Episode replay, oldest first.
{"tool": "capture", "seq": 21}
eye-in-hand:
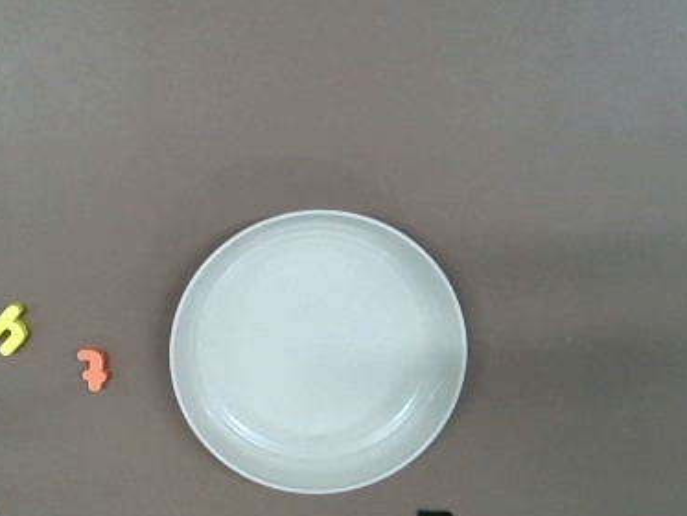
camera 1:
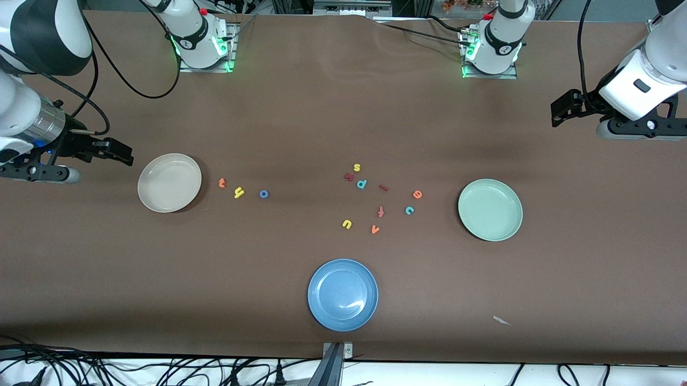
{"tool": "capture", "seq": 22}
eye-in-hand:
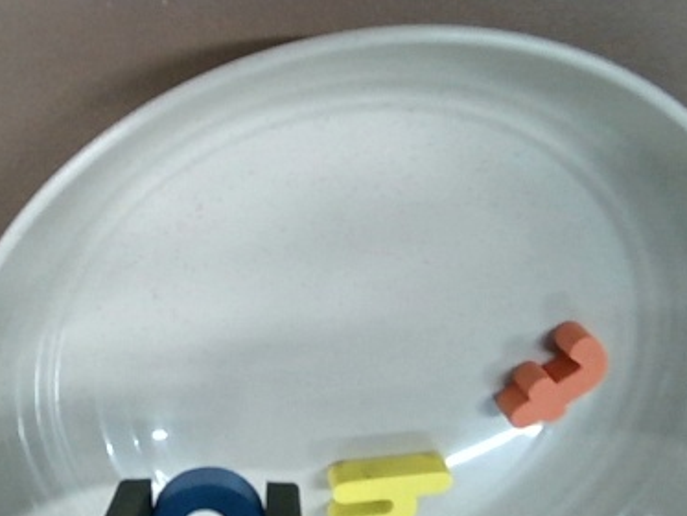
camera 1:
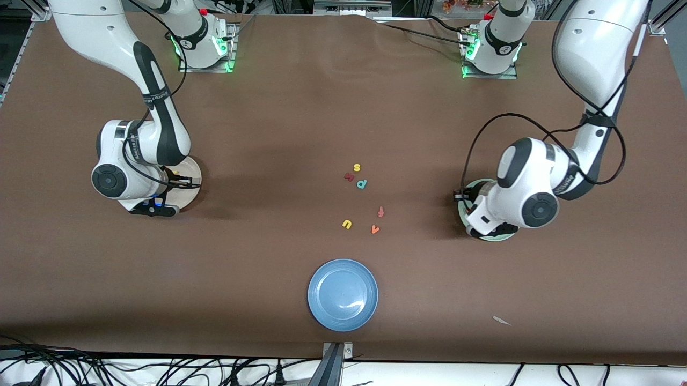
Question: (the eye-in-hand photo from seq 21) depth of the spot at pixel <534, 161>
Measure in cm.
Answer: 49.1 centimeters

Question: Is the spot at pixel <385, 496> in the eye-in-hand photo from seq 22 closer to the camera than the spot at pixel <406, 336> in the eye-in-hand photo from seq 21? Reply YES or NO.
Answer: YES

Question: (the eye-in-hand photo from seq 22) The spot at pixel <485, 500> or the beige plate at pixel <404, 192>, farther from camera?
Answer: the spot at pixel <485, 500>

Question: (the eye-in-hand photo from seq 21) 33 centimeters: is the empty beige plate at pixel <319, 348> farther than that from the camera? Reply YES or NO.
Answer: YES

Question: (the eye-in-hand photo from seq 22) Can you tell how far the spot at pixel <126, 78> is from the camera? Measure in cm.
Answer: 14.5 centimeters

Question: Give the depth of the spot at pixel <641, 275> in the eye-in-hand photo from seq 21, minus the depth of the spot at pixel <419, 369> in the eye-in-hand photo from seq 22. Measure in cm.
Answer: 32.3 centimeters

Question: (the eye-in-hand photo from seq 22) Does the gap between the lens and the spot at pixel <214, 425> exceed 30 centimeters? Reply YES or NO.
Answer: NO

